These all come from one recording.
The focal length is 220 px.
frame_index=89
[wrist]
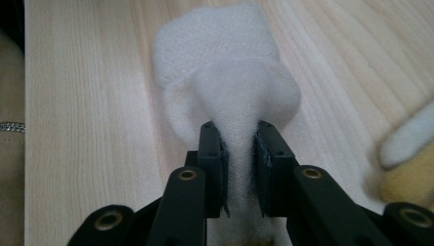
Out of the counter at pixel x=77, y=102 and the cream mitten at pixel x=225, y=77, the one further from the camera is the counter.
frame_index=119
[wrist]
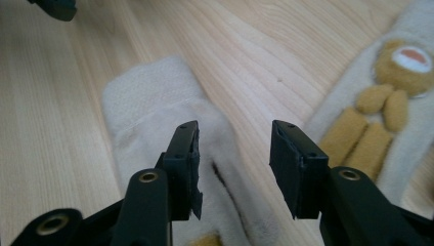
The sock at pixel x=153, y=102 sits 16.3 centimeters from the camera.
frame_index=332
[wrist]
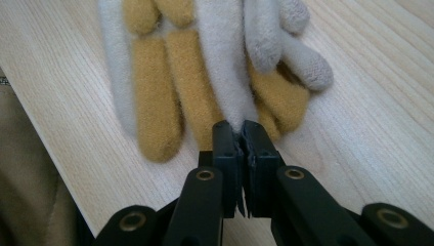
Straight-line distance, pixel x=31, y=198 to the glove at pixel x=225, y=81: 16.3 centimeters.
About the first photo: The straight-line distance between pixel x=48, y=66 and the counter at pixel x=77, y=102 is 3.9 centimeters.
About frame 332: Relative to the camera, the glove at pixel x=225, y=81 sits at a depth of 10.9 centimeters.
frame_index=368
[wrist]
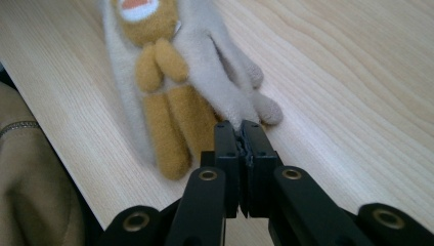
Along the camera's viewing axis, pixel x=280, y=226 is 6.8 centimeters out.
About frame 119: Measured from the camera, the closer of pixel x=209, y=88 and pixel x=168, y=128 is pixel x=168, y=128.
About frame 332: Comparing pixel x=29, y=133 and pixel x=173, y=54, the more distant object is pixel x=29, y=133.
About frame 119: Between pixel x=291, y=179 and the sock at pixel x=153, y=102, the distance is 11.7 centimeters.
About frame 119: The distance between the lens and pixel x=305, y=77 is 18.9 centimeters.
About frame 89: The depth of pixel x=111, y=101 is 14.9 centimeters.
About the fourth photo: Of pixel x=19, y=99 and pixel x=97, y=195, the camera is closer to pixel x=97, y=195.
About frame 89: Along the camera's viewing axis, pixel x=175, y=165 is 13.5 centimeters out.
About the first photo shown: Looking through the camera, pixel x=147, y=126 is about 14.3 centimeters away.
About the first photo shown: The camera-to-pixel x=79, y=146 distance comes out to 14.1 centimeters.
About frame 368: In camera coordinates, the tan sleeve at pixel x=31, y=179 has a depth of 18.8 centimeters.
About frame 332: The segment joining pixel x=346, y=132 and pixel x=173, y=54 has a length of 10.1 centimeters.
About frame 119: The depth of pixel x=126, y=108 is 16.5 centimeters.
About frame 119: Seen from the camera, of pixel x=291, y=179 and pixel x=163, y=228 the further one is pixel x=291, y=179.
